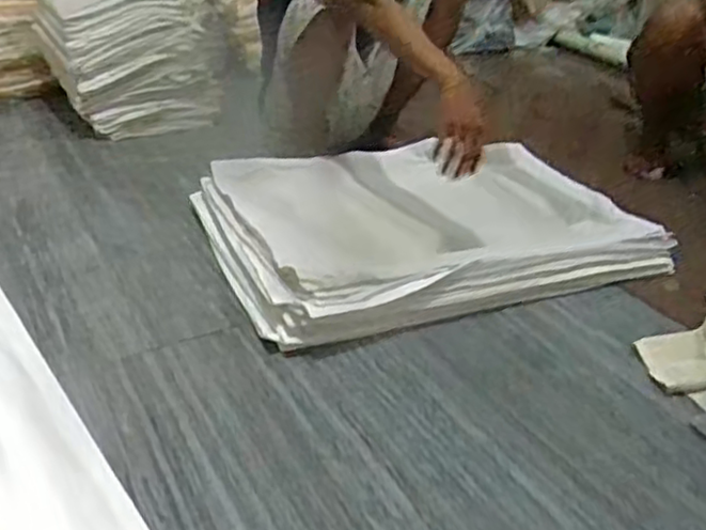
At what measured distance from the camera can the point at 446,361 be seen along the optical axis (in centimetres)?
121.6

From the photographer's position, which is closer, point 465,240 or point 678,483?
point 678,483

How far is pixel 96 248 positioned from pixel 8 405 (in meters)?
0.514

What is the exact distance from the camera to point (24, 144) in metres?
2.012

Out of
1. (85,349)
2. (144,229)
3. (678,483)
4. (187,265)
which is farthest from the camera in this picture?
(144,229)

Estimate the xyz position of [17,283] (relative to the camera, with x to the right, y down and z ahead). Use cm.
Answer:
(-60.0, 3.3, 135.4)

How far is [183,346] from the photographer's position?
120.3 cm

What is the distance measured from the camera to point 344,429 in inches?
41.57

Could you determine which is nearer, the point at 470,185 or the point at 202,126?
the point at 470,185

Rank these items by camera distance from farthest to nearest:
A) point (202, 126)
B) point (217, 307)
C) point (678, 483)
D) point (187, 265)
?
point (202, 126) > point (187, 265) > point (217, 307) > point (678, 483)

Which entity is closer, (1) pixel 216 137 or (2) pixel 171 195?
(2) pixel 171 195

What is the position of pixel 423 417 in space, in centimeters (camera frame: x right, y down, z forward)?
(9.9, 21.4, 109.2)

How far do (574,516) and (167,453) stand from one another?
0.511 m

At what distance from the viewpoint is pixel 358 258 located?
138.0 centimetres

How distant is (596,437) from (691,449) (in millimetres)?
121

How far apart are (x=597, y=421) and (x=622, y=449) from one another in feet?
0.205

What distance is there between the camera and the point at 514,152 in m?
1.817

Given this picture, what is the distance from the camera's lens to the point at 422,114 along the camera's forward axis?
68.34 inches

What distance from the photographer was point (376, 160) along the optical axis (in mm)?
1736

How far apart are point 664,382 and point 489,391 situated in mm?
262

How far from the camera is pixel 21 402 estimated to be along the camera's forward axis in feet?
3.422

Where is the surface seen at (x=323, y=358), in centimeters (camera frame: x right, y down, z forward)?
(-4.6, 14.3, 118.5)

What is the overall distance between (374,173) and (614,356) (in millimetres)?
682
